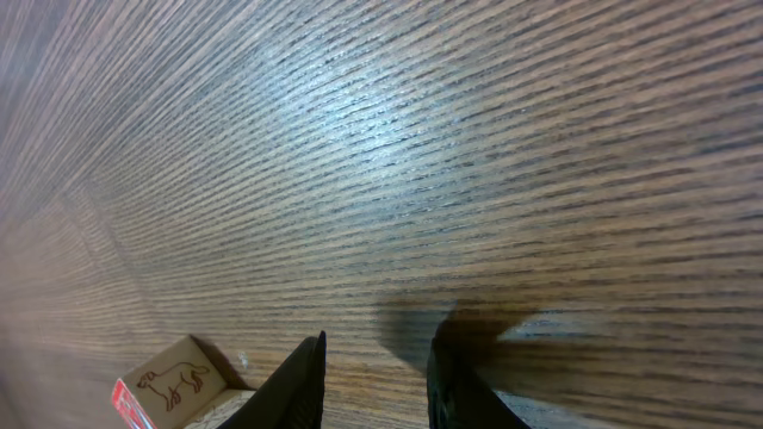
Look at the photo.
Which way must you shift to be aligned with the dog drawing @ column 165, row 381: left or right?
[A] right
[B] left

[B] left

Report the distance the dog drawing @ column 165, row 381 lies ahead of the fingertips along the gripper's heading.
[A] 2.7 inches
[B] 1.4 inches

[B] 1.4 inches

